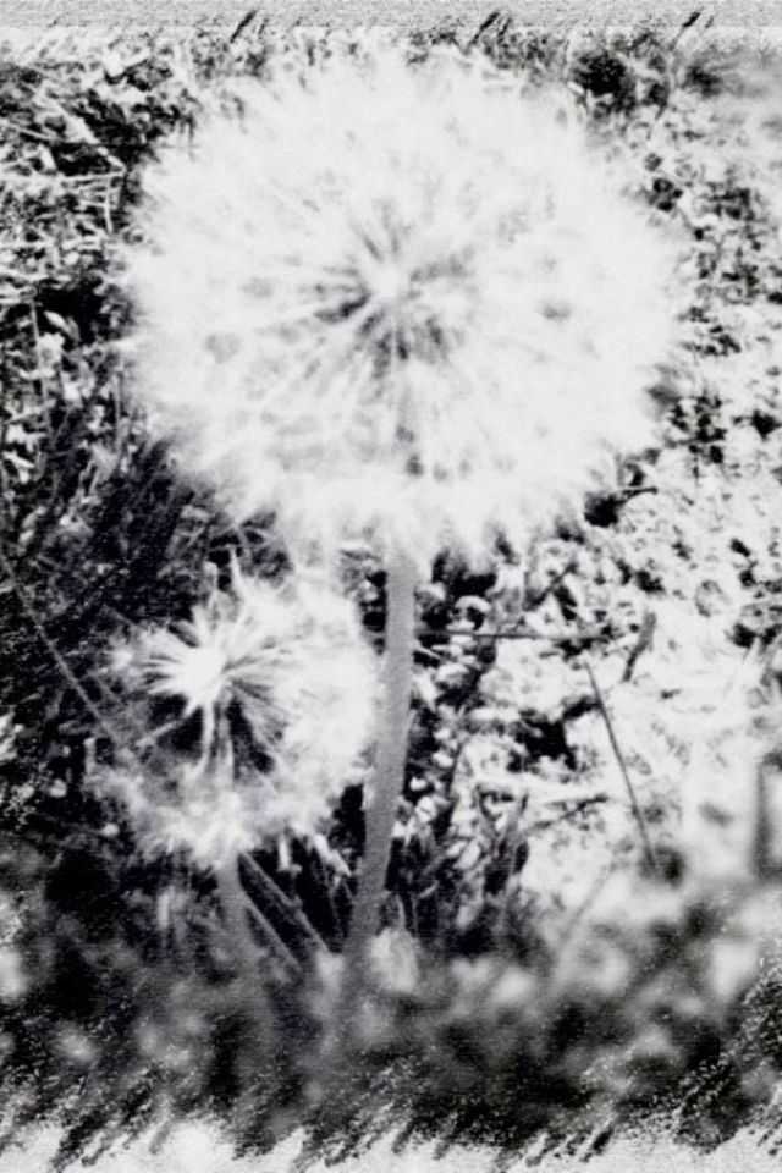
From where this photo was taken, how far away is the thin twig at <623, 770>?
6.9 inches.

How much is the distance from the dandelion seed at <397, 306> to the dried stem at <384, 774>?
2.2 inches.

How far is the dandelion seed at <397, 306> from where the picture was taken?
5.9 inches.

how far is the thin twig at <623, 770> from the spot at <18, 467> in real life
3.3 inches.

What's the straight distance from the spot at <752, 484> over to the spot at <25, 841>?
3.9 inches.

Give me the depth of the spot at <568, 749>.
6.9 inches.

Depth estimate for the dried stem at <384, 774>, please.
6.7 inches.

